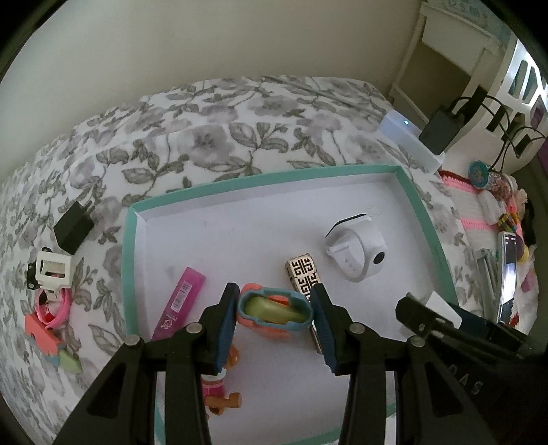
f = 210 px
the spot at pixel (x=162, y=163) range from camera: 22.1 cm
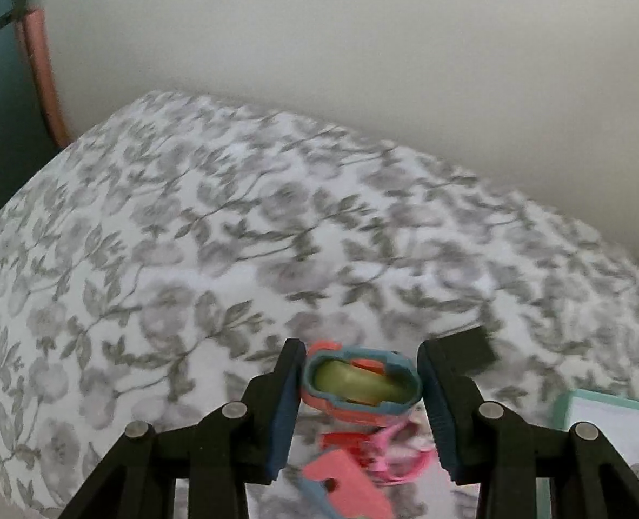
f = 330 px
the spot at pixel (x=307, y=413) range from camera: 24.5 cm
